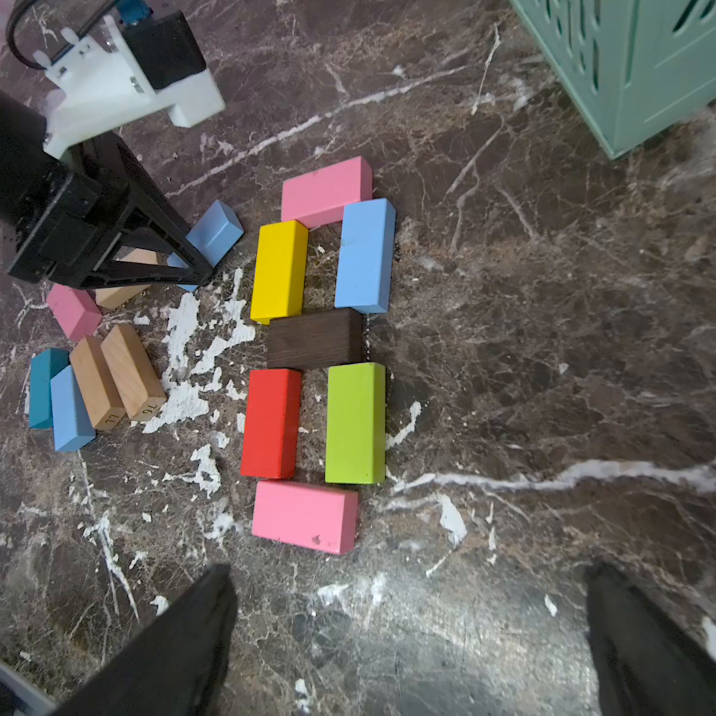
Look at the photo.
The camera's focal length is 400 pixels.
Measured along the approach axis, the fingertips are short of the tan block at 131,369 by 20cm.
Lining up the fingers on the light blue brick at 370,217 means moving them 2cm to the left and 5cm up.
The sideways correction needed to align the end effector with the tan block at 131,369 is 21cm to the left.
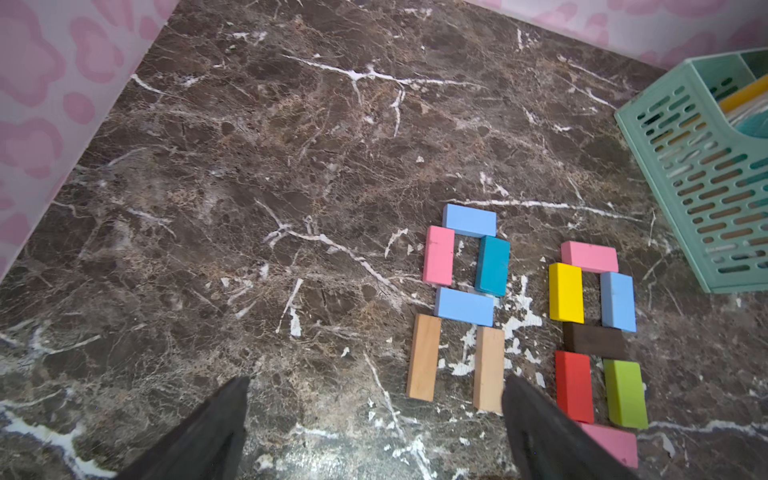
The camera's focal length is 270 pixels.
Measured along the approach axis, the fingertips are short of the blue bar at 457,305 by 16cm.
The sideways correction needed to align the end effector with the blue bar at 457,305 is 9cm to the right.
